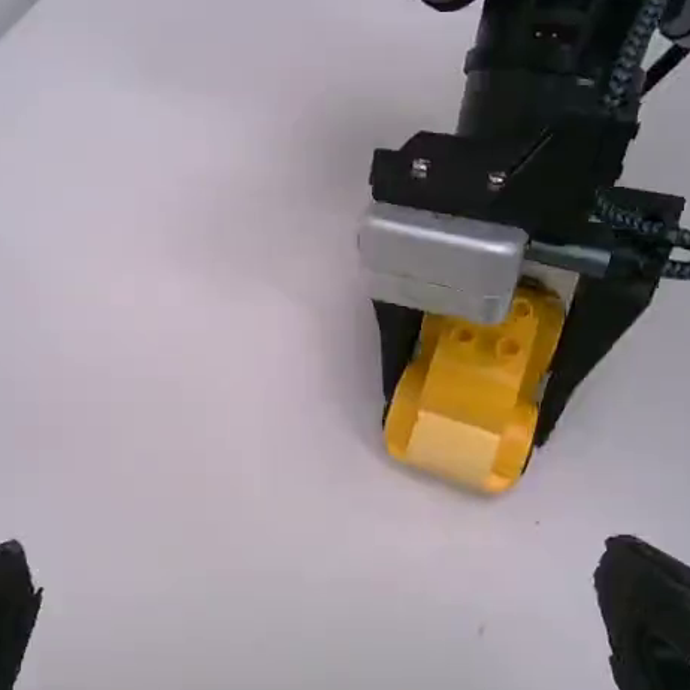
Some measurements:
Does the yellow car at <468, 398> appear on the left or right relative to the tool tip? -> Pretty sure it's right.
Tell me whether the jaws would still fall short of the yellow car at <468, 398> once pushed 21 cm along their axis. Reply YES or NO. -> NO
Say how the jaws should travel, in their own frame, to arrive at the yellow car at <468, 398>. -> You'd move 5.7 cm right, 3.7 cm down and 12.1 cm forward.
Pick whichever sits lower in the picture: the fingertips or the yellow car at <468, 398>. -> The fingertips are lower in the picture.
